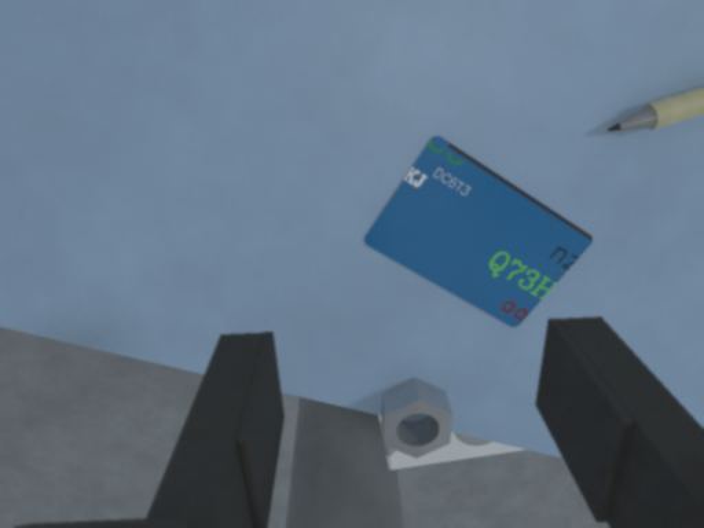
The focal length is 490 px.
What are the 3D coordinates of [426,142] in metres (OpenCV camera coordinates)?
(0.030, -0.048, 0.192)

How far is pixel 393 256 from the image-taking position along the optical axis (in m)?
0.212

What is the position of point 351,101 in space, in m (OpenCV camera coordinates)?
(0.000, -0.062, 0.185)

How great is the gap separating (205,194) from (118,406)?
0.966 metres

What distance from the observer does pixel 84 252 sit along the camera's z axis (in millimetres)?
208

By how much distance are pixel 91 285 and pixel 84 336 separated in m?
0.028

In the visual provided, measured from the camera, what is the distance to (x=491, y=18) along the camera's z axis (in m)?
0.174

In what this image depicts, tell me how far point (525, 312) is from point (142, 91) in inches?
7.34

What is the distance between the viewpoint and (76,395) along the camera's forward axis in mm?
991

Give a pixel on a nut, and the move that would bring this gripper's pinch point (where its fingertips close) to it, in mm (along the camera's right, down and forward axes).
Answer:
(421, 429), offset (24, 64, 152)

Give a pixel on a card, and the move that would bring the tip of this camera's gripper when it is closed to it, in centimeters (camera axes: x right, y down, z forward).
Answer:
(476, 234), offset (4.2, -3.3, 11.3)

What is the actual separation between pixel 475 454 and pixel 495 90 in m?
0.188

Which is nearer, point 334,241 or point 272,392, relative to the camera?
point 272,392

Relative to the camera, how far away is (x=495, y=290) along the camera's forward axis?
8.67 inches

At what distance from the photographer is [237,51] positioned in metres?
0.176

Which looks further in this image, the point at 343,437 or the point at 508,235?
the point at 343,437

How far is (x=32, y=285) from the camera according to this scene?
0.703 ft

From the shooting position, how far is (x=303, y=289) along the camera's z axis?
8.60 inches

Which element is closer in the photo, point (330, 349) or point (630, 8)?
point (630, 8)
